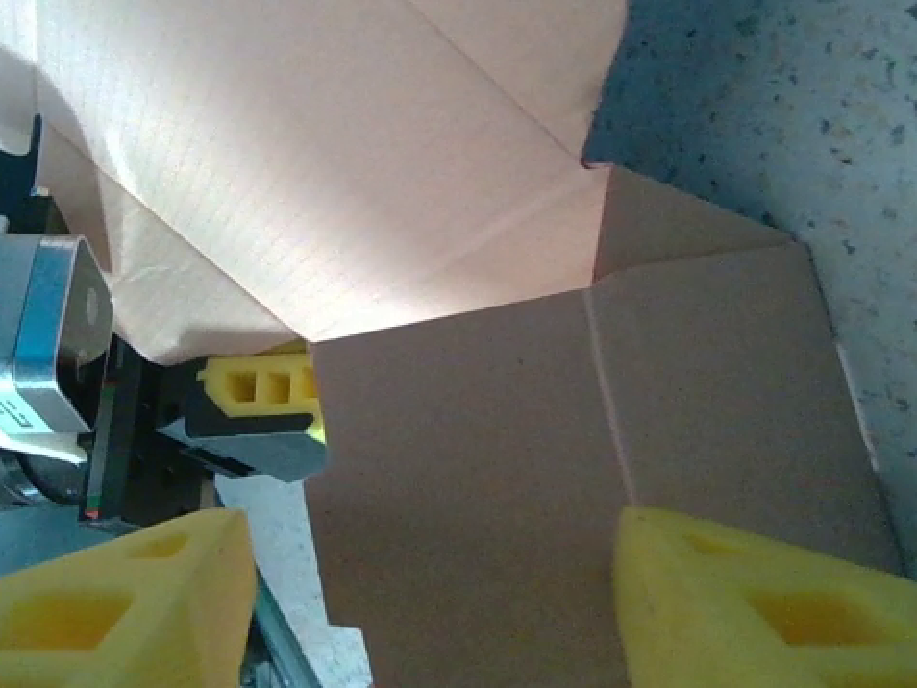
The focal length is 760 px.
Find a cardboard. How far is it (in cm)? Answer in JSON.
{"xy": [496, 435], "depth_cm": 9.9}
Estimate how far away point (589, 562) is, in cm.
9.3
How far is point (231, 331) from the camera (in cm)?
23.0
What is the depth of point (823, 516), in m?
0.109
